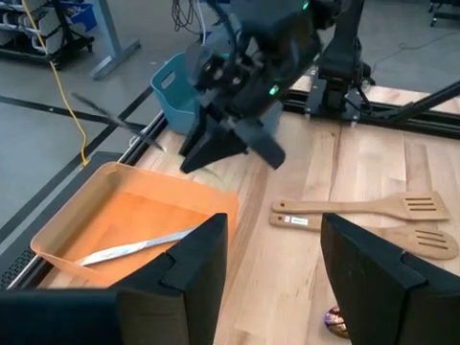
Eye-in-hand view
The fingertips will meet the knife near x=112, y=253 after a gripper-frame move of 0.222 meters left, 0.224 meters down and 0.314 meters forward.
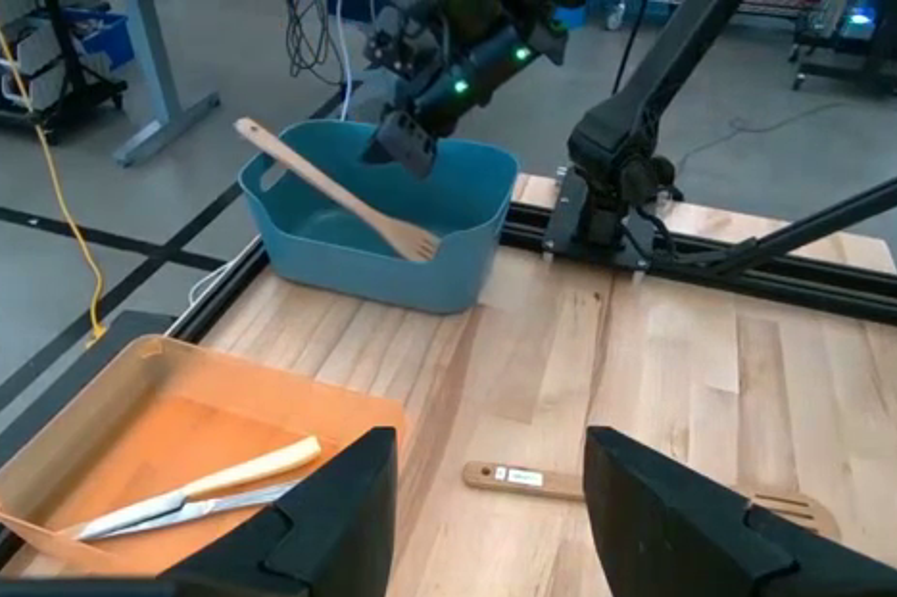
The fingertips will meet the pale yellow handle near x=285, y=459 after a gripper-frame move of 0.136 meters left, 0.202 meters down and 0.351 meters forward.
